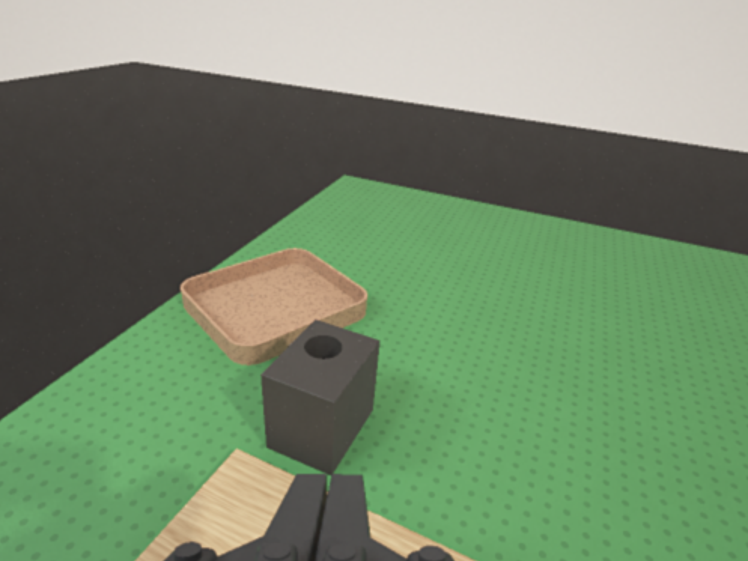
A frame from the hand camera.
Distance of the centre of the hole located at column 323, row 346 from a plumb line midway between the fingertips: 163 millimetres
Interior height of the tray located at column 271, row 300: 16 millimetres
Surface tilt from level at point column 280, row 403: 90°
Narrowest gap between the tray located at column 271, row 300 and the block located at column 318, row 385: 47 millimetres
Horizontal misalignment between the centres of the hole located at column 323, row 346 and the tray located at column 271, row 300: 140 millimetres
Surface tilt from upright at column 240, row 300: 90°
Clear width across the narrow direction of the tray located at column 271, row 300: 113 millimetres
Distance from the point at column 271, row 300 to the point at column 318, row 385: 192 millimetres
